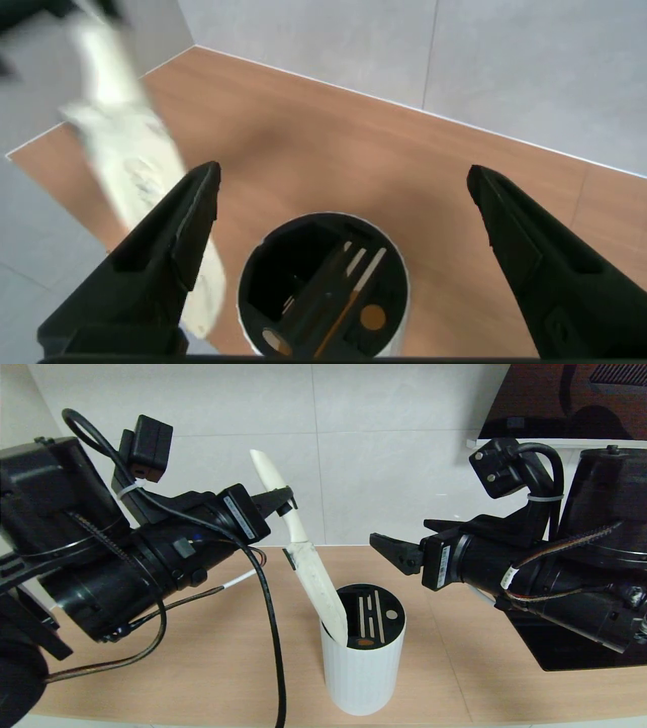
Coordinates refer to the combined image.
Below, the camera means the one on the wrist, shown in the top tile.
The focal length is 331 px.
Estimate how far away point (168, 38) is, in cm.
100.2
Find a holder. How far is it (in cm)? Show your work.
Pixel: (323, 294)
Opposite edges: (241, 286), (408, 286)
Size in pixels = 408 − 241 = 167 px
Actual size ≈ 13.9 cm
Depth = focal length × actual size / size in pixels = 331 × 13.9 / 167 = 27.6 cm
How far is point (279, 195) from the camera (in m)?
0.618
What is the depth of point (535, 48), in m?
0.516
